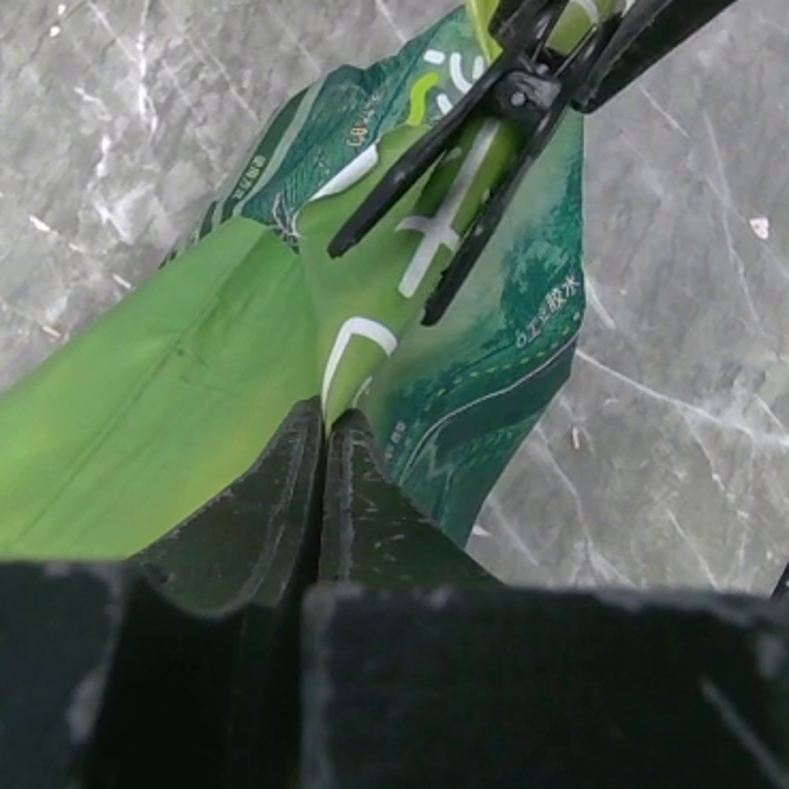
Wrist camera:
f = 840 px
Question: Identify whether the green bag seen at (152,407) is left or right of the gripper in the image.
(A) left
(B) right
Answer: A

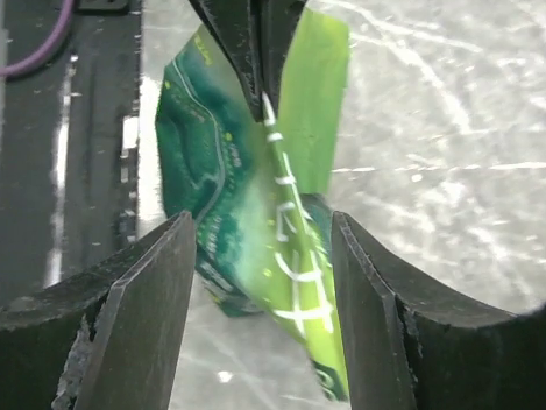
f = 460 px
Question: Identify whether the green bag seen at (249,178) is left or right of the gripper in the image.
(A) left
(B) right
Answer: A

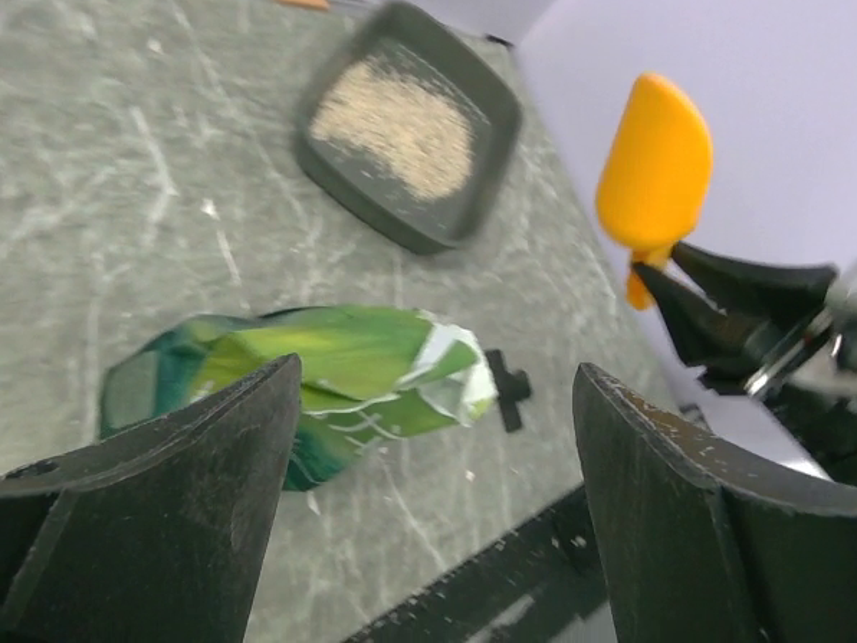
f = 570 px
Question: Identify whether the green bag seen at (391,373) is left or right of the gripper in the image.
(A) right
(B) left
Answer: B

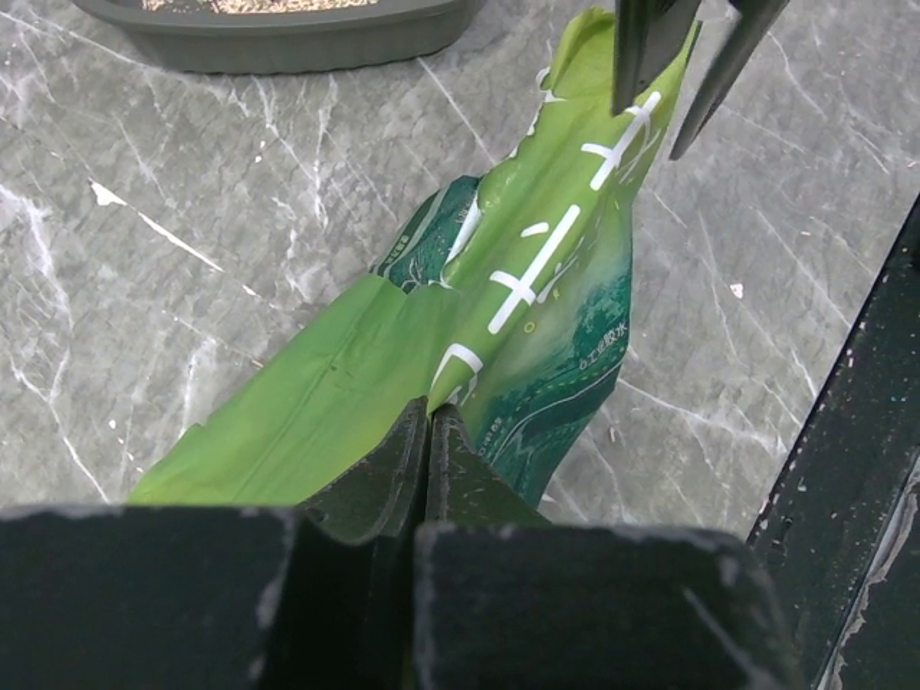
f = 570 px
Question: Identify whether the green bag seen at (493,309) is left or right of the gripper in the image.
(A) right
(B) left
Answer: A

